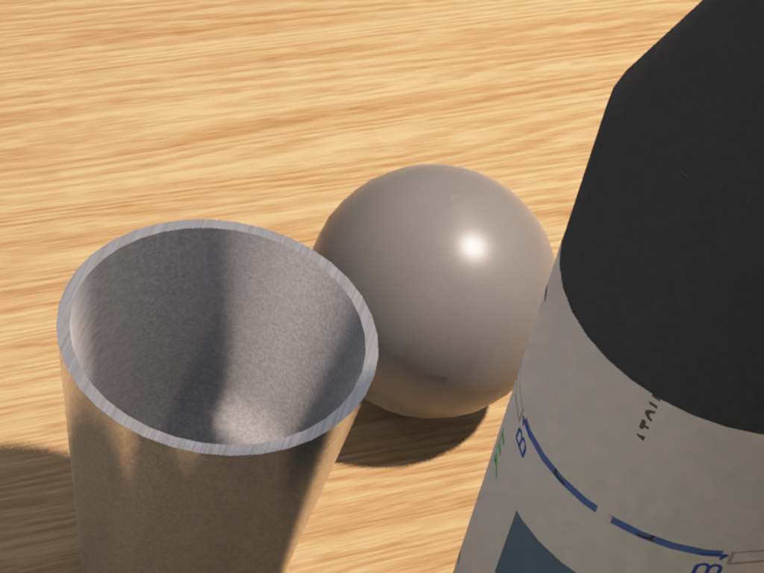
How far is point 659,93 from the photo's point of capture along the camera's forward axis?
353 millimetres

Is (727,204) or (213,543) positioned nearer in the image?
(727,204)

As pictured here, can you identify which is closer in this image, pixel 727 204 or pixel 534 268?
pixel 727 204

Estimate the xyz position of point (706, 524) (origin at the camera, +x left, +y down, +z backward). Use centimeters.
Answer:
(-6.5, 4.7, -38.7)

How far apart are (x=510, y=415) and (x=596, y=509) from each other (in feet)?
0.11

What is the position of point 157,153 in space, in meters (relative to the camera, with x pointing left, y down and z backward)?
(0.072, -0.042, -0.619)

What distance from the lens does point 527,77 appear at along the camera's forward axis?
0.68 metres

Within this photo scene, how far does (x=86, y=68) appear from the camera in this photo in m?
0.64

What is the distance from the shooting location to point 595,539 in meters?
0.40

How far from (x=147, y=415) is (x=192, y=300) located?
0.124 feet

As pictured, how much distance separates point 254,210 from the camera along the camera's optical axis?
0.61m

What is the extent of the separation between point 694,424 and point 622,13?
1.217 feet

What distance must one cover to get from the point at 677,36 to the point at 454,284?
6.38 inches

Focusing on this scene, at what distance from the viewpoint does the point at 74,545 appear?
0.51 metres

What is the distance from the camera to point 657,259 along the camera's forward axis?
353mm

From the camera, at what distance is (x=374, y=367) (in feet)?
1.47
